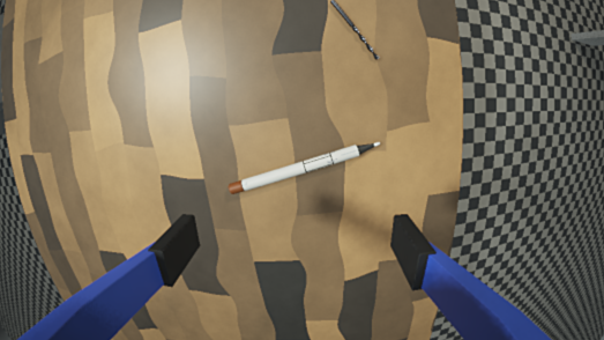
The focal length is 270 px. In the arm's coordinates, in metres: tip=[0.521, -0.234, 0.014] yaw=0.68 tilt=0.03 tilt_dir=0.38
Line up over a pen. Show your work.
Pen: at (299, 168)
Going straight down, the gripper lands at: (296, 174)
Offset right in the image ≈ 0.002 m
Offset up in the image ≈ 0.006 m
Image right, in the arm's axes = (cos(yaw), sin(yaw)) = (cos(0.68), sin(0.68)) = (0.778, 0.629)
Image up, in the arm's axes = (-sin(yaw), cos(yaw)) = (-0.629, 0.778)
Move = offset right · image right + offset up · image up = 0.002 · (0.778, 0.629) + 0.006 · (-0.629, 0.778) = (-0.002, 0.006) m
New position = tip + move = (0.521, -0.234) + (-0.002, 0.006) = (0.519, -0.228) m
Distance to move = √((-0.002)² + 0.006²) = 0.006 m
Lined up to begin with (within 0.02 m)? 0.006 < 0.02, so yes
